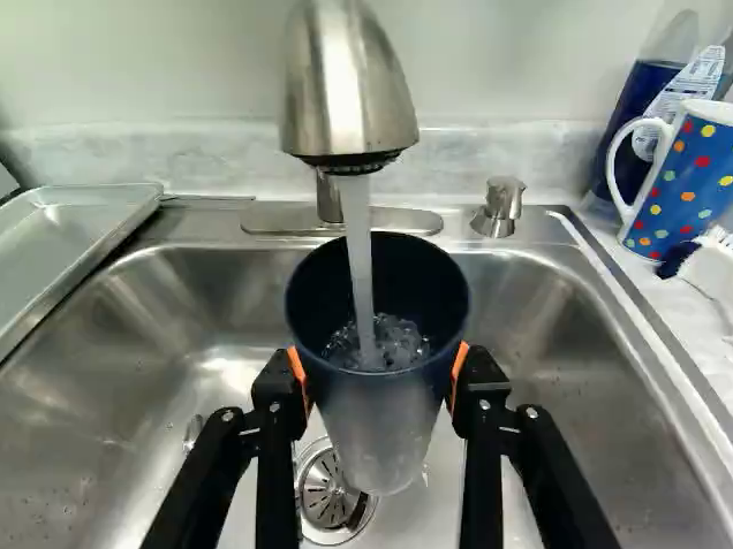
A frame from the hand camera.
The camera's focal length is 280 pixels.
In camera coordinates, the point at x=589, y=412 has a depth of 25.2 cm.
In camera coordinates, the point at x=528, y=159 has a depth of 36.9 cm.
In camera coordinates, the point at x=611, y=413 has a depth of 22.8 cm.
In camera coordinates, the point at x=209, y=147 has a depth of 39.5 cm.
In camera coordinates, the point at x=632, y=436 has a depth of 20.5 cm.
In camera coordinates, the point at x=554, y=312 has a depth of 30.2 cm.
